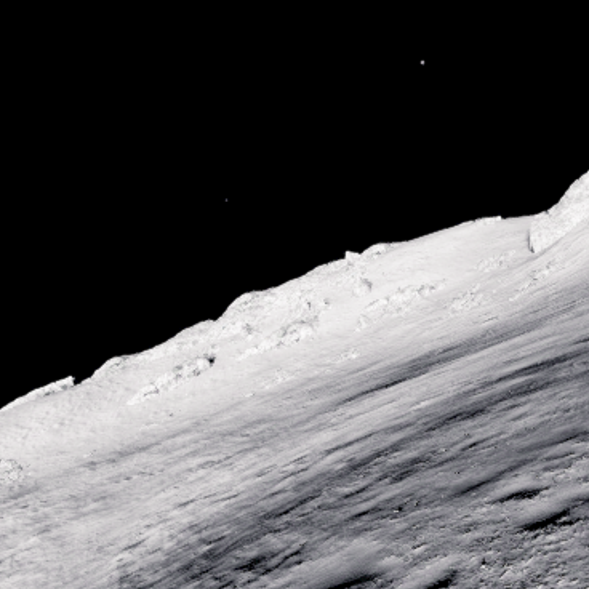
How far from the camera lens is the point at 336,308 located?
244ft

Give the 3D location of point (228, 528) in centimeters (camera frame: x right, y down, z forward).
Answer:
(-193, 635, 1520)

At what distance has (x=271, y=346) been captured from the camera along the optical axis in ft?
232

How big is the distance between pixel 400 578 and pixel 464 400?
34.3 feet

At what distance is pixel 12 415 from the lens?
73691mm

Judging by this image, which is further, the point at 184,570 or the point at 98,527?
the point at 98,527

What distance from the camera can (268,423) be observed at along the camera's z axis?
39077mm

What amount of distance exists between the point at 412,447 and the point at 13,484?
180 ft

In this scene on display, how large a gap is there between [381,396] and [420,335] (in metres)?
27.6

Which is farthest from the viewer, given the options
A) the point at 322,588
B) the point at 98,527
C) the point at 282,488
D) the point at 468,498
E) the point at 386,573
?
the point at 98,527

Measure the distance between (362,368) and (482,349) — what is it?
68.1ft

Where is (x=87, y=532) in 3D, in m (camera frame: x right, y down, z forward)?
(-12.23, 13.59, 31.37)

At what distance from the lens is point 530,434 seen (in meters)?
9.83

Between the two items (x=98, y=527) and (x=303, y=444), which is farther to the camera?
(x=98, y=527)

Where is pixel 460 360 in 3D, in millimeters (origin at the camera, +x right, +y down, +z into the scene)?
(8466, 3218, 28190)

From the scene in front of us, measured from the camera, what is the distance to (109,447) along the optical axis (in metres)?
58.3

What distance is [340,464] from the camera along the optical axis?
51.9ft

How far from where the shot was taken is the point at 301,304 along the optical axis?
77.2 m

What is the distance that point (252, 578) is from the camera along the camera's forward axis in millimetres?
9098

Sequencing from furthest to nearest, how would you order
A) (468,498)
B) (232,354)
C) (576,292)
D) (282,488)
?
1. (232,354)
2. (576,292)
3. (282,488)
4. (468,498)

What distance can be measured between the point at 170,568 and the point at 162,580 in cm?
83

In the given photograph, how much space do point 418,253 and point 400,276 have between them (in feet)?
22.0

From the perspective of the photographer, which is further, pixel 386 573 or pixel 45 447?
pixel 45 447
